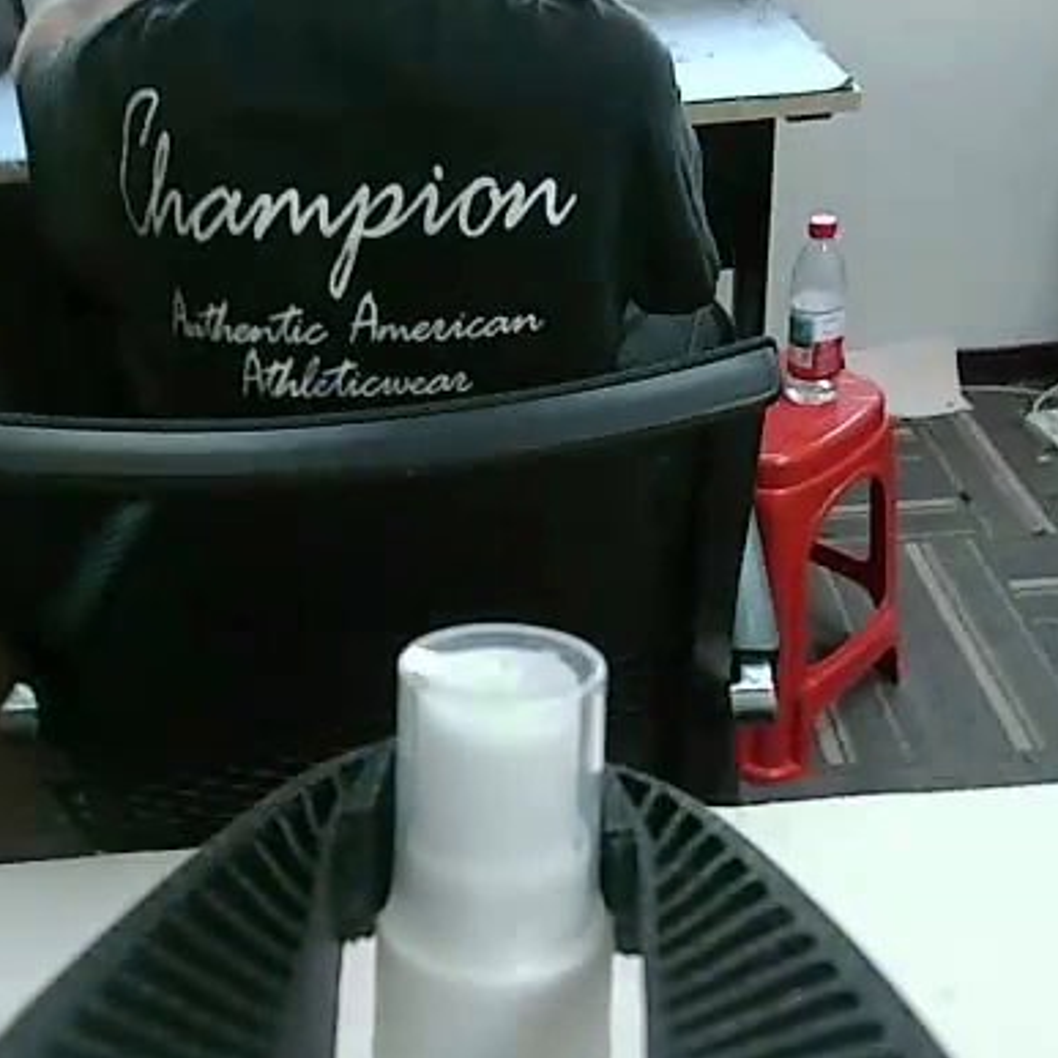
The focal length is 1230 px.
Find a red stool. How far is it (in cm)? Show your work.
Position in the image: (824, 449)
Edges: (818, 714), (843, 378)
Apparent size = √((843 − 818)² + (714 − 378)²) = 337 px
True size ≈ 43.0 cm
Distance = focal length × true size / apparent size = 1230 × 43.0 / 337 = 156.9 cm
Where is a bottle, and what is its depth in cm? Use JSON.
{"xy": [818, 280], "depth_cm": 145.5}
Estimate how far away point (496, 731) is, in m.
0.123
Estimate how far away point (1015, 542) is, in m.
1.957
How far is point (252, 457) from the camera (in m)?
0.616
